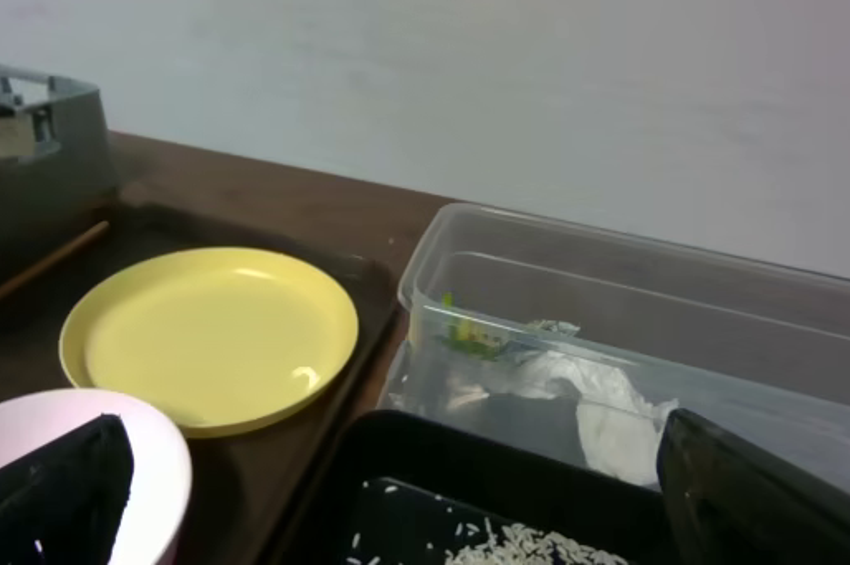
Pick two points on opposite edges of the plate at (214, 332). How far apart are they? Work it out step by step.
Physical span: about 18.1 cm
Opposite edges: (60, 342), (354, 342)
Span in the image = 354 - 60 = 294 px
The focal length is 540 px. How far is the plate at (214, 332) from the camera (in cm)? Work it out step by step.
Depth = focal length * physical span / span in the image = 540 * 18.1 / 294 = 33.2 cm
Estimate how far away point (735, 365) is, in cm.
34.6
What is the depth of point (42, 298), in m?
0.38
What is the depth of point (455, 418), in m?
0.28
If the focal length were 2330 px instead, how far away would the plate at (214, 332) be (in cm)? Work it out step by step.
Depth = focal length * physical span / span in the image = 2330 * 18.1 / 294 = 143.4 cm
